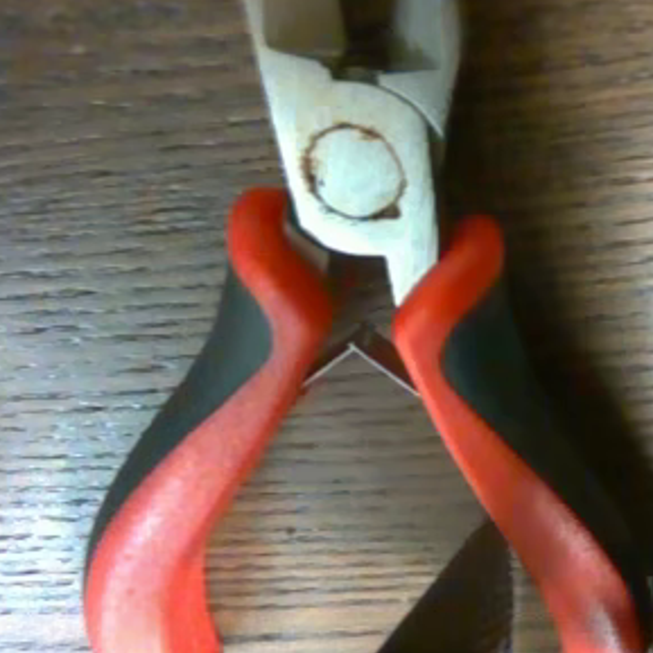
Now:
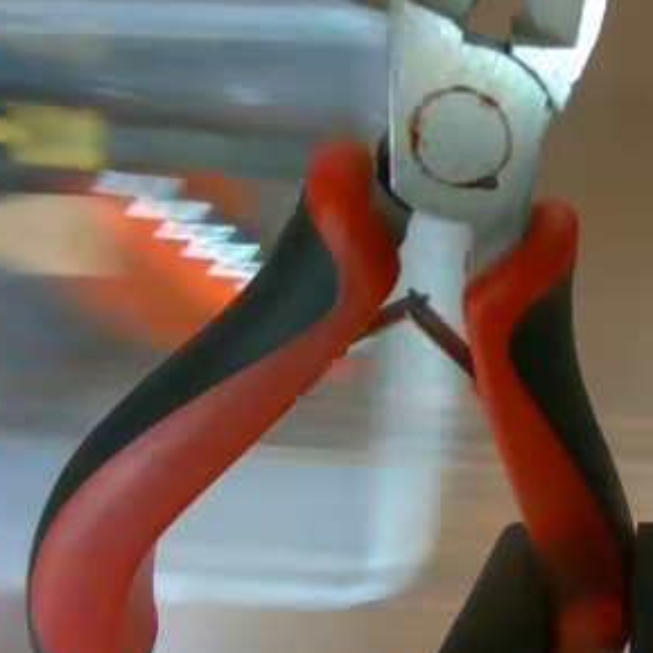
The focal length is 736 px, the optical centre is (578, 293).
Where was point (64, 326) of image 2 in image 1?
out of view
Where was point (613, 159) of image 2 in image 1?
out of view
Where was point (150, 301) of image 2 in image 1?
out of view
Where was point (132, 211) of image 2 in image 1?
out of view
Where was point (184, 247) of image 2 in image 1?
out of view
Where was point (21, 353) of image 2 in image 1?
out of view
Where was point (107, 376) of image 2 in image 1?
out of view
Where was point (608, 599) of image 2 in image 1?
on the gripper
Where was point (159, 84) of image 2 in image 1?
out of view
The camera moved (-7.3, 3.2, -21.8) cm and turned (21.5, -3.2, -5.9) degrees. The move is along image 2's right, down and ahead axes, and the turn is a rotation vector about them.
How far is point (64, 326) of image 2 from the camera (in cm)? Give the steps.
Same point in image 1: out of view, so can't triangulate
Depth ≈ 31.7 cm
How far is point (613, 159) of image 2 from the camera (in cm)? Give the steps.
Same point in image 1: out of view, so can't triangulate
Depth ≈ 28.8 cm
